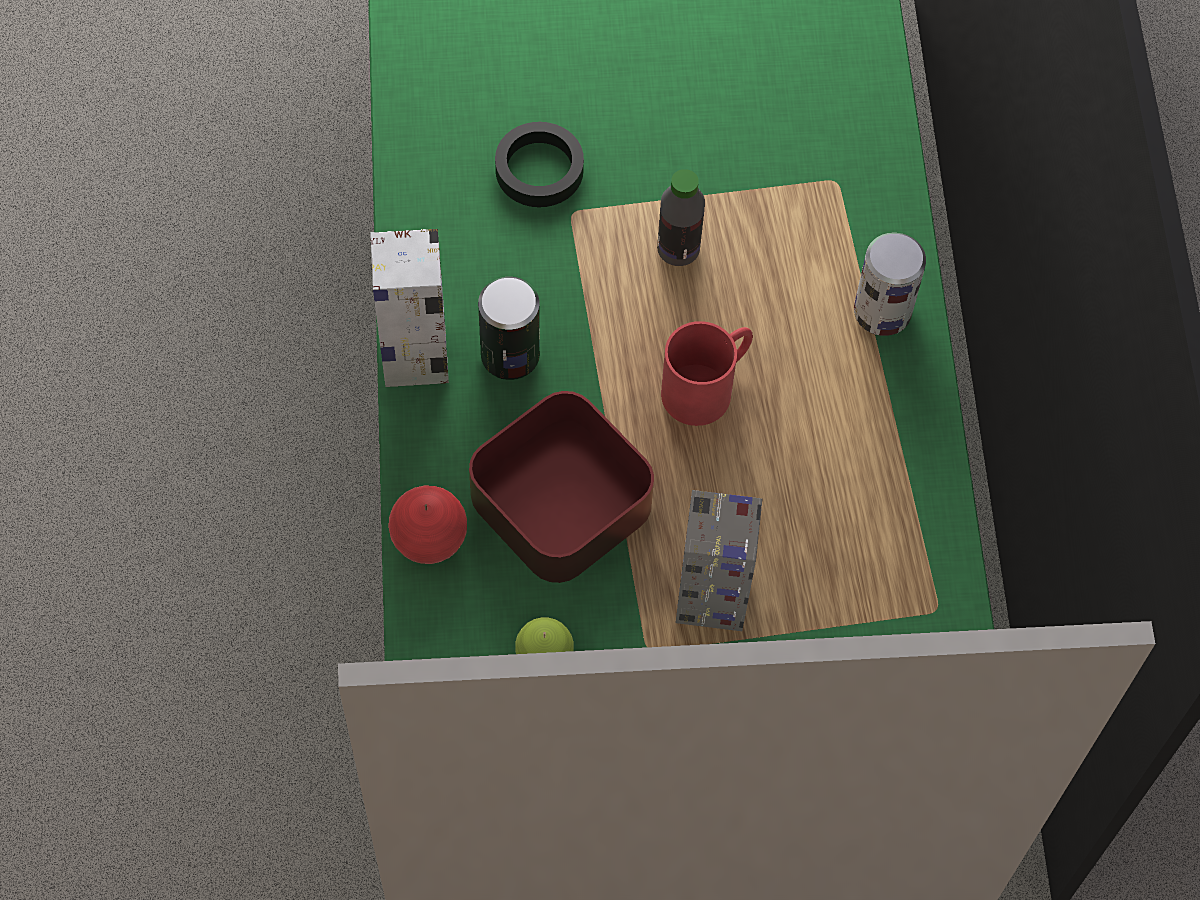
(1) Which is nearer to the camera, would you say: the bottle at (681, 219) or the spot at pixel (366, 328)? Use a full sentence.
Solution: Of the spot at pixel (366, 328) and the bottle at (681, 219), the one nearer the lens is the bottle at (681, 219).
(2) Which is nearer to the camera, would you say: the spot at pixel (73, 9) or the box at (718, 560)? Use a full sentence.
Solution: Of the box at (718, 560) and the spot at pixel (73, 9), the one nearer the lens is the box at (718, 560).
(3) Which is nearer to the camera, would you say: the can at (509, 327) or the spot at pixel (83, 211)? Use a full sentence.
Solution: Of the spot at pixel (83, 211) and the can at (509, 327), the one nearer the lens is the can at (509, 327).
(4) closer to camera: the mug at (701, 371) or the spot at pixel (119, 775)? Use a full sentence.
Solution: Of the mug at (701, 371) and the spot at pixel (119, 775), the shallower in depth is the mug at (701, 371).
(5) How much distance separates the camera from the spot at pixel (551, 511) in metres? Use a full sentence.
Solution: Along the camera's viewing axis, the spot at pixel (551, 511) is 2.55 meters out.
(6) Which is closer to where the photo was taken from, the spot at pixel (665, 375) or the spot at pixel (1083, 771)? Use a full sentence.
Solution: Between the spot at pixel (665, 375) and the spot at pixel (1083, 771), the one that comes first in depth is the spot at pixel (665, 375).
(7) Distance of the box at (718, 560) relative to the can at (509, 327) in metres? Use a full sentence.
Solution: The distance from the can at (509, 327) to the box at (718, 560) is 0.37 meters.
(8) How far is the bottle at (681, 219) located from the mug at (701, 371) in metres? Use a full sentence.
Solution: The distance from the bottle at (681, 219) to the mug at (701, 371) is 0.17 meters.
